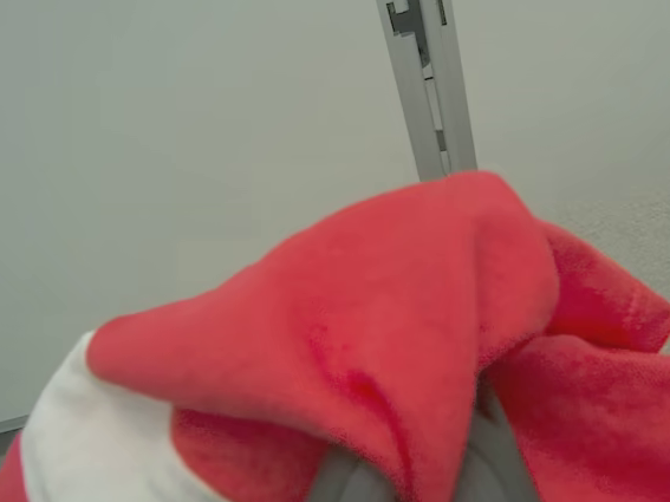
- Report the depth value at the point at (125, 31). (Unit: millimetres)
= 691
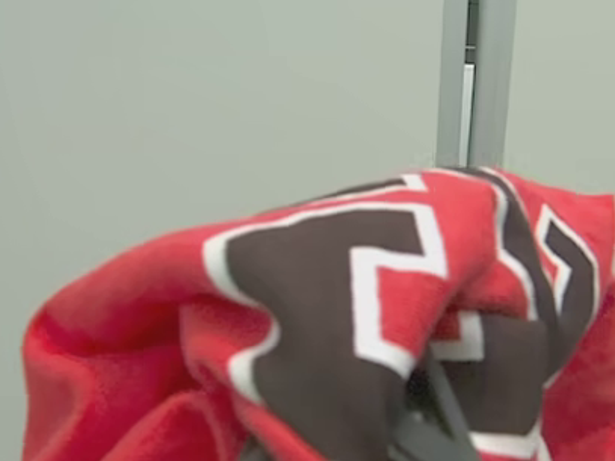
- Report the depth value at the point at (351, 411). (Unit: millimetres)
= 68
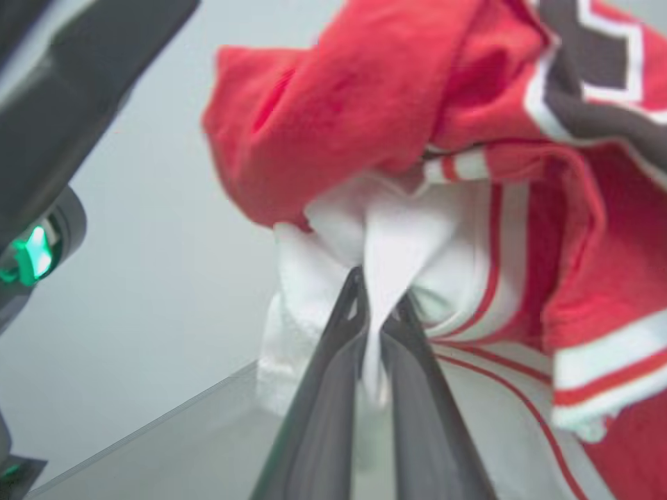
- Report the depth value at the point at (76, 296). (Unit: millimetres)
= 529
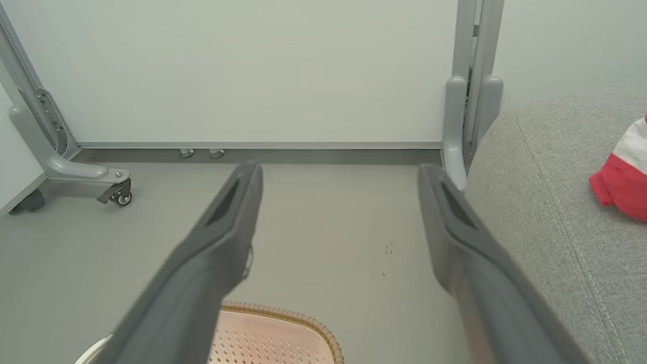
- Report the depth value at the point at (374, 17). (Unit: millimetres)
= 716
